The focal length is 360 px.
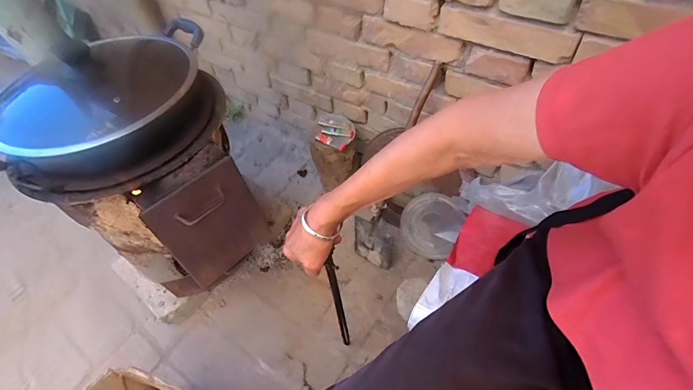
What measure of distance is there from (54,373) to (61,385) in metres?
0.03

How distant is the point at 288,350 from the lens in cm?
83.7

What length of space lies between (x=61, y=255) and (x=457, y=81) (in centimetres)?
110.4

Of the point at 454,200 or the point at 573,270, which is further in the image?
the point at 454,200

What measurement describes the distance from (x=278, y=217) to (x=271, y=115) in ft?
1.34

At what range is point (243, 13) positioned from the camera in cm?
96.7

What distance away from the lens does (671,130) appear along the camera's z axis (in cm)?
20.3

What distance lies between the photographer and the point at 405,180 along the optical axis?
1.375 feet

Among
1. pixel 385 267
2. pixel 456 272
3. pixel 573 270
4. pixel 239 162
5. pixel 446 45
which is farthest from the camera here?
pixel 239 162

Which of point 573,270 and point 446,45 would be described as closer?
point 573,270

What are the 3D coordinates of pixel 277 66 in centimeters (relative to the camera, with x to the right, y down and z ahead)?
(-19.7, -36.5, 103.6)

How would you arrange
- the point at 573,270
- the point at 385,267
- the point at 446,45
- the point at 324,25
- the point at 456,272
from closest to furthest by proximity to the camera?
the point at 573,270, the point at 456,272, the point at 446,45, the point at 324,25, the point at 385,267

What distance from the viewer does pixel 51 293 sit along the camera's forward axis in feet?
3.07

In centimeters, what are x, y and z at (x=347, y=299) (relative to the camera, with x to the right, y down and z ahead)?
(0.2, 26.3, 91.5)

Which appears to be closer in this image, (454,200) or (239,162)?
(454,200)

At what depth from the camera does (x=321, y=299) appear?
90.6 cm

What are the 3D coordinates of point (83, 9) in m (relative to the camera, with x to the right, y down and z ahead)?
(-1.098, -0.776, 1.515)

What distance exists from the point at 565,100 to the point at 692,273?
134 mm

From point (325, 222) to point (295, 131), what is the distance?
2.664ft

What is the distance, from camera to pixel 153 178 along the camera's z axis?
601 mm

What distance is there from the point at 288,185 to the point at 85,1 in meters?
1.20

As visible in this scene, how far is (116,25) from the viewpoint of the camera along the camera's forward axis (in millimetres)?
1512

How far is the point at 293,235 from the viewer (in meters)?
0.51
